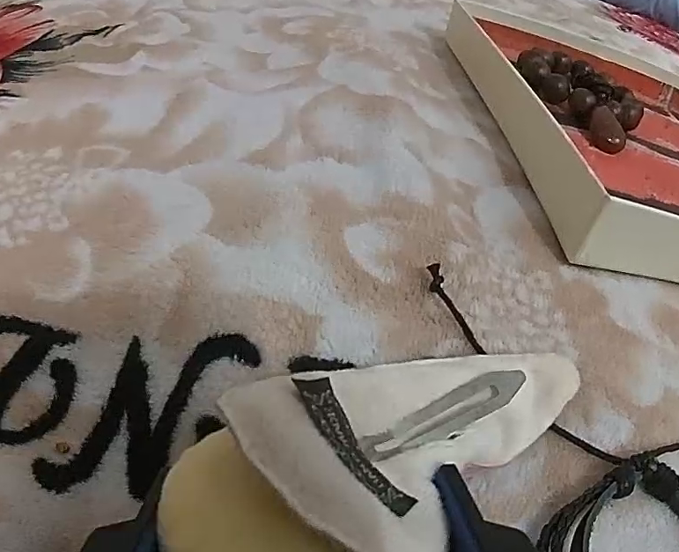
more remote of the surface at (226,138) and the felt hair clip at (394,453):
the surface at (226,138)
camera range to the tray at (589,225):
19.4 centimetres
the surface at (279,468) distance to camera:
8.3 centimetres
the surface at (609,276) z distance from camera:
21.0 centimetres
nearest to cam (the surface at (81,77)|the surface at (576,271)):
the surface at (576,271)
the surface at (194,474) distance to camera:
8.8 centimetres
